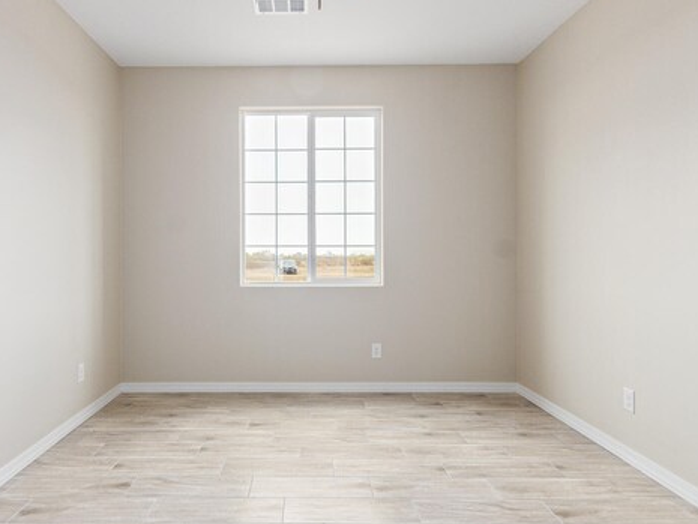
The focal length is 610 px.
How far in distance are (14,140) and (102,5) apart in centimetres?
118

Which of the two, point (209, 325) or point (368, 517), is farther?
point (209, 325)

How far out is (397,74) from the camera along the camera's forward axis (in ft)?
16.7

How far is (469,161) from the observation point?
5130mm

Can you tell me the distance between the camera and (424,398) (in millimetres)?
4901

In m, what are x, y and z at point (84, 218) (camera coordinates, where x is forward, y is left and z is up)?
(4.11, 1.84, 0.30)

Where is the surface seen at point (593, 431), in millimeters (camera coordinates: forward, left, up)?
(3874, -1492, -1042)

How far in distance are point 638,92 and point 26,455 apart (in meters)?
3.84

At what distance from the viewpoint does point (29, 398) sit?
10.6 ft

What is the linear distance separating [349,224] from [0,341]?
2.95m

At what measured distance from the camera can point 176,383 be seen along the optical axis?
4.96 meters

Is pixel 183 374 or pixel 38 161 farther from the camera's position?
pixel 183 374

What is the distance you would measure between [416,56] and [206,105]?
174 centimetres

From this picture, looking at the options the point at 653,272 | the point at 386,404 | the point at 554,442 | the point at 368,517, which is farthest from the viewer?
the point at 386,404

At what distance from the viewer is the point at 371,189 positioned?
5184 mm

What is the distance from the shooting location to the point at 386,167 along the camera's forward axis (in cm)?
509

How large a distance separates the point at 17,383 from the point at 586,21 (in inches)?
157

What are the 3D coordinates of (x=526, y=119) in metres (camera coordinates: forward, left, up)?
(4.98, -1.40, 1.14)

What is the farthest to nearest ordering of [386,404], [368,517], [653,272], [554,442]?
[386,404] > [554,442] > [653,272] > [368,517]

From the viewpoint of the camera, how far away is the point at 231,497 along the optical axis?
282cm

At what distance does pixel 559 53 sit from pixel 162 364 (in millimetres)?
3838

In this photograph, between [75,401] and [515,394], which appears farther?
[515,394]

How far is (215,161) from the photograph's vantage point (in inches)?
196
